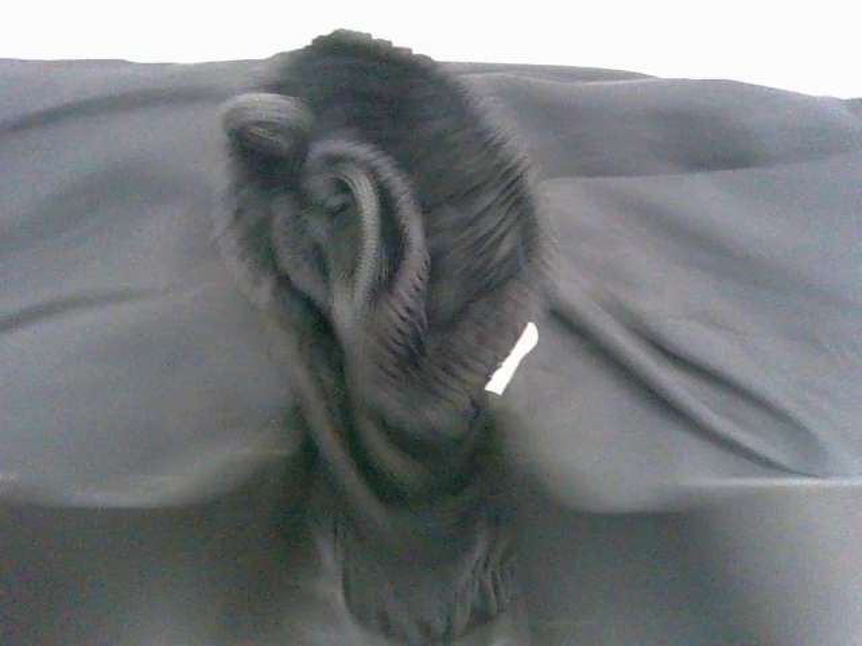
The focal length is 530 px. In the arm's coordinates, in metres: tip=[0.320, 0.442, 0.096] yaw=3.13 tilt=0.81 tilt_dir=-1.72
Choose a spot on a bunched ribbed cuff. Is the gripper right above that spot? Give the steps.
Bunched ribbed cuff: pixel (391, 269)
Spot straight below the gripper: (409, 389)
Error right in the image: about -0.006 m
Error up in the image: about 0.034 m
Image right, in the arm's axes = (cos(yaw), sin(yaw)) = (cos(3.13), sin(3.13)) = (-1.000, 0.012)
Image up, in the arm's axes = (-sin(yaw), cos(yaw)) = (-0.012, -1.000)
Move = error right * image right + error up * image up = -0.006 * (-1.000, 0.012) + 0.034 * (-0.012, -1.000) = (0.006, -0.034) m
Goal = tip + move = (0.320, 0.442) + (0.006, -0.034) = (0.326, 0.408) m
Distance to move = sqrt(0.006^2 + (-0.034)^2) = 0.035 m
Lined up (within 0.02 m)? 0.035 >= 0.02, so no
